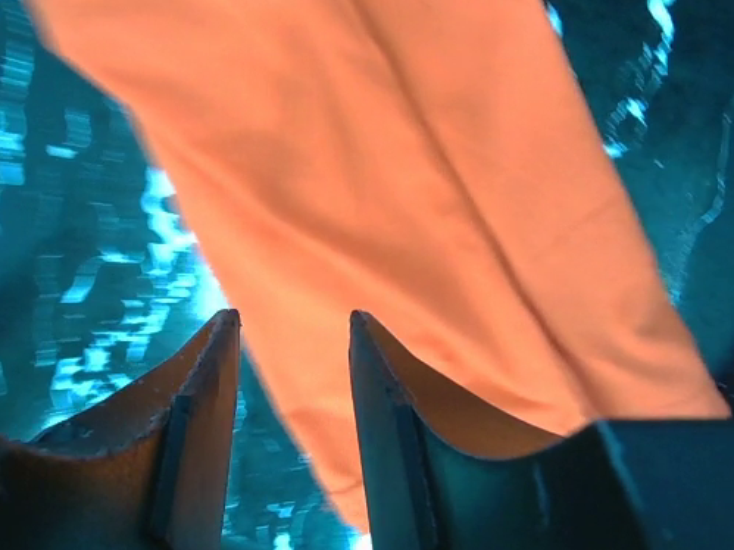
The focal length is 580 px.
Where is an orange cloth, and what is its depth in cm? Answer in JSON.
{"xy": [339, 66], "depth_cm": 23.2}
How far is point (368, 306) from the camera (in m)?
0.257
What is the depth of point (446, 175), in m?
0.241
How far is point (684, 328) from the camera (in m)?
0.234
